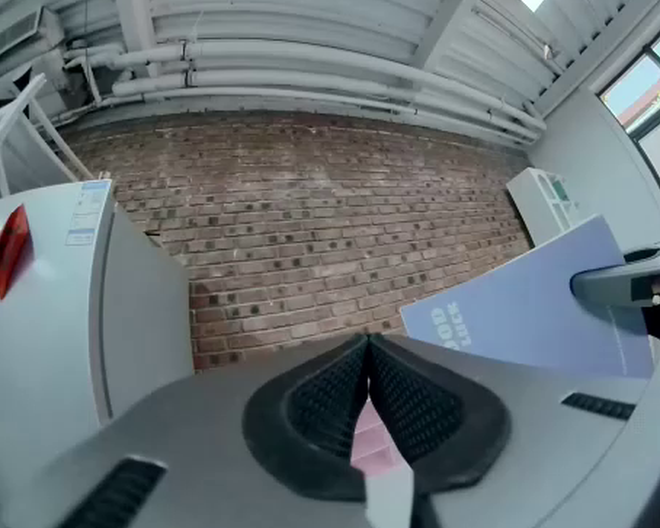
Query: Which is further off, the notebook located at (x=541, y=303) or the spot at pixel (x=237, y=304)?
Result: spot at pixel (x=237, y=304)
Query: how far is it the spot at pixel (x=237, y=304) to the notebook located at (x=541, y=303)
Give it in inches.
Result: 37.2
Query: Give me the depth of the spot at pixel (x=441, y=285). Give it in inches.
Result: 43.3
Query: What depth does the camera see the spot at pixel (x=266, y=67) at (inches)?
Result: 37.8
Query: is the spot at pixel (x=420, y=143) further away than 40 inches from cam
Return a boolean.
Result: true
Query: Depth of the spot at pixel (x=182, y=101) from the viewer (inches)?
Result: 41.5
